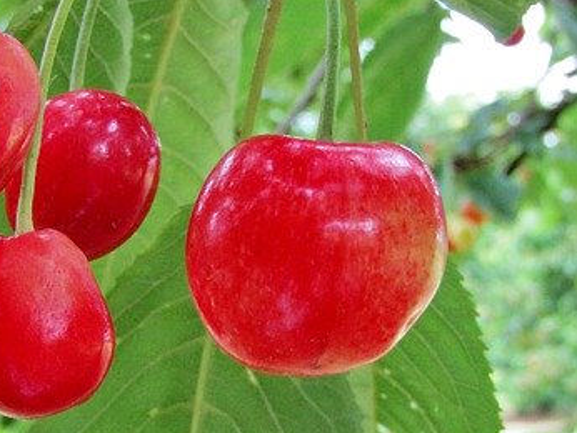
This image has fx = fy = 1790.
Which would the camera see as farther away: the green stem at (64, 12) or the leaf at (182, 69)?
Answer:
the leaf
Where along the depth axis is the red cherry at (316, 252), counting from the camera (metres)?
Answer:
about 0.154 metres
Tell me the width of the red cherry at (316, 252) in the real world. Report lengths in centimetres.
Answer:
about 2.3 centimetres
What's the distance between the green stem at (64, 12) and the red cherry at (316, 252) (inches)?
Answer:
about 1.4 inches
